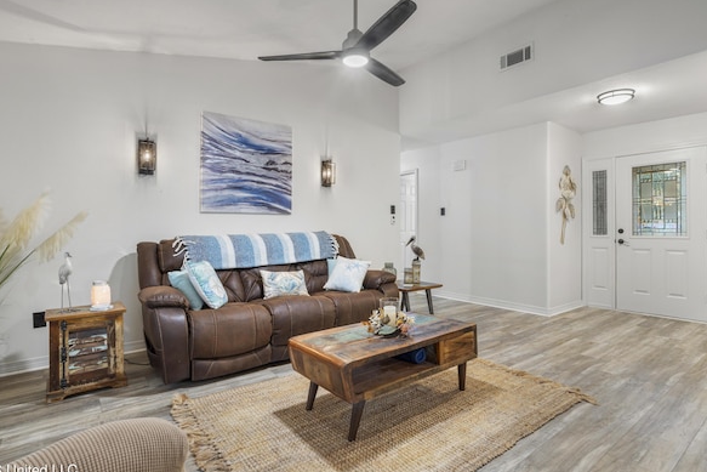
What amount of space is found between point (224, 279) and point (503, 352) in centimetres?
255

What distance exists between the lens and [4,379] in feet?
9.40

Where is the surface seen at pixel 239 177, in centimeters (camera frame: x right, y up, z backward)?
(-117, 60, -396)

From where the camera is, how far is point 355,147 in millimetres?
4848

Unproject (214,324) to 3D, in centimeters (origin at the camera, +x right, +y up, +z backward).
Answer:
(-98, -62, -273)

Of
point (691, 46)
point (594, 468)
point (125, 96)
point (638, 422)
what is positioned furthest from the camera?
point (125, 96)

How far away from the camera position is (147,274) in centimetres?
317

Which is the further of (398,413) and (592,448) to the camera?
(398,413)

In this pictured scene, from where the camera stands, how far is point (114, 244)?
3354 mm

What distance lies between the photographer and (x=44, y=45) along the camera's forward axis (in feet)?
10.0

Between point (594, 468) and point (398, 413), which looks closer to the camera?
point (594, 468)

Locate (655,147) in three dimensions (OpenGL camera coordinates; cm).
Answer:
(370, 108, -464)

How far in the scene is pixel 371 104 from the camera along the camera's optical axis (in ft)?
16.4

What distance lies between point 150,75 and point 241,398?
291 cm

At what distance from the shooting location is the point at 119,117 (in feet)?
11.0

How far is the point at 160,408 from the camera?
2391 millimetres

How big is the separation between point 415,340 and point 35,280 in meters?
2.97

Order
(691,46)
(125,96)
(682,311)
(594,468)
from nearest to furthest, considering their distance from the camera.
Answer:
(594,468), (691,46), (125,96), (682,311)

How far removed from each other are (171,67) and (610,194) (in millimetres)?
5402

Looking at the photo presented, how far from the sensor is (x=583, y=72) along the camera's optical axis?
345 cm

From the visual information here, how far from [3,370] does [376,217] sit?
3.84m

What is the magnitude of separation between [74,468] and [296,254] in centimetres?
309

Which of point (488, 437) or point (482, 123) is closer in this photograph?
point (488, 437)
